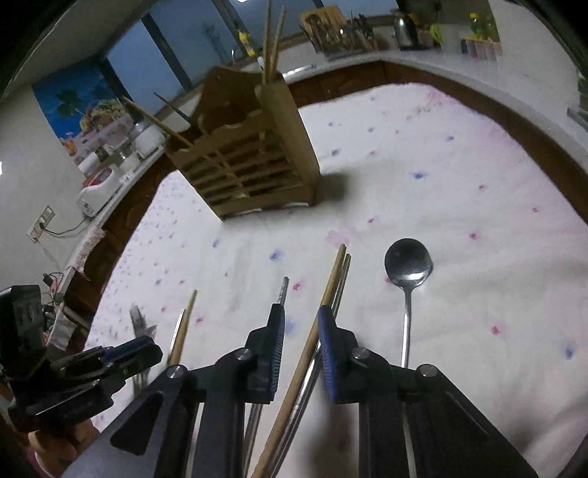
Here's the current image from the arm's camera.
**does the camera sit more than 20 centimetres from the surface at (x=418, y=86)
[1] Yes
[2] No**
[1] Yes

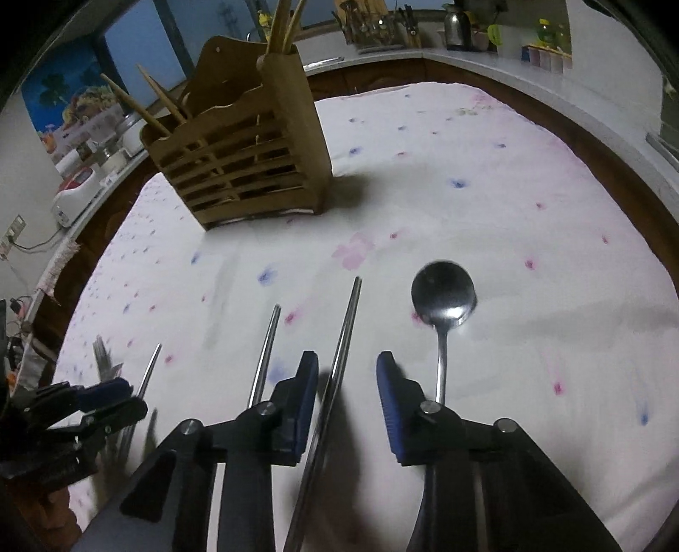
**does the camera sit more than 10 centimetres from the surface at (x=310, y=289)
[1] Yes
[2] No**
[1] Yes

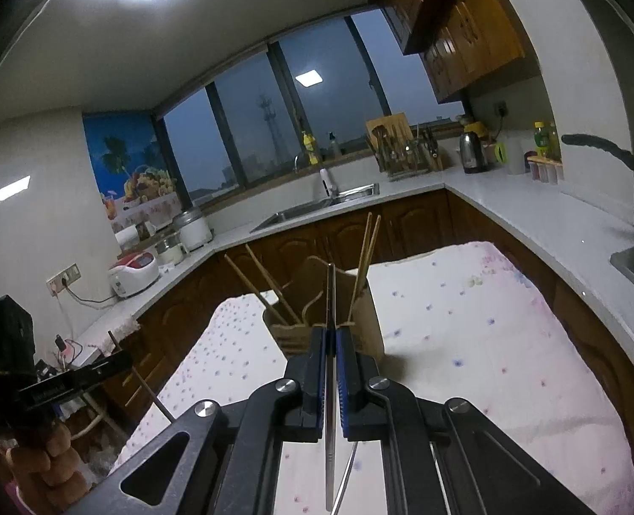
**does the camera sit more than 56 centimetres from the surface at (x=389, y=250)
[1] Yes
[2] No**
[1] Yes

